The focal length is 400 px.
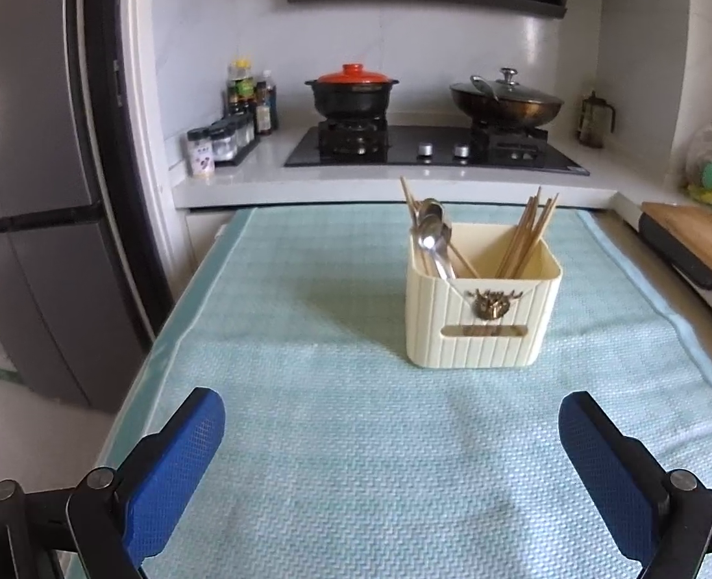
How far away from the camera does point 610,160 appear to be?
991 millimetres

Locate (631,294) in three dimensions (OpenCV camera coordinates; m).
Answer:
(0.451, 0.011, 0.548)

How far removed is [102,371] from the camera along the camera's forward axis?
110.1 centimetres

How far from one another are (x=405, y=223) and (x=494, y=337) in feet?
1.25

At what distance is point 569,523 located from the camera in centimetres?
27.6

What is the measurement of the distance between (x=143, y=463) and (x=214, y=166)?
0.96m

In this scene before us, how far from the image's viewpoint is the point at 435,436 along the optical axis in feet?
1.24

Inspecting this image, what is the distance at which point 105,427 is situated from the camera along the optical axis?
1214 millimetres

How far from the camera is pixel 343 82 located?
0.90 m

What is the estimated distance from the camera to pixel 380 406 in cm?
41.3

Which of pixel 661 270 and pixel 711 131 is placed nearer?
pixel 661 270

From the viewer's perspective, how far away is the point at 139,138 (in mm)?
690

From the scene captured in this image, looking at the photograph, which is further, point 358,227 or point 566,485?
point 358,227

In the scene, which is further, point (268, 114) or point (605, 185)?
point (268, 114)

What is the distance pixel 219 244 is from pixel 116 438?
0.43 m

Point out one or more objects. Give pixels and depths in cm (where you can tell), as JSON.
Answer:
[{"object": "red-lidded pot", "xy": [352, 90], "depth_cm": 91.0}, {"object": "black hob", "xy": [434, 148]}, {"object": "light blue mat", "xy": [327, 465], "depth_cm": 35.5}, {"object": "wok", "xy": [506, 99], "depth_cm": 83.9}, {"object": "cream ribbed utensil holder", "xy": [482, 314], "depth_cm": 39.6}, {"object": "fridge", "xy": [23, 173]}]

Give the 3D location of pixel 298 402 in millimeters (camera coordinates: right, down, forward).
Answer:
(-64, 122, 421)

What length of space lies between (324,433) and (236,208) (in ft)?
2.03
